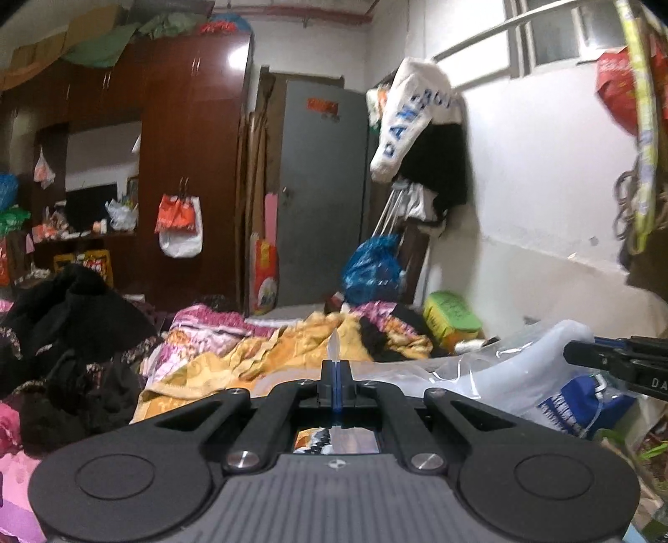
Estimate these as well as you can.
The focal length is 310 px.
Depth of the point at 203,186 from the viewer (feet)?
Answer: 6.6 ft.
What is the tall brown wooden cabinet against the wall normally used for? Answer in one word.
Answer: Storage
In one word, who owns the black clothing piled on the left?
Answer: Unknown
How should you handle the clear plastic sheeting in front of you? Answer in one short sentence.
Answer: Grip it gently and lift it slowly so it doesn't tear or snag.
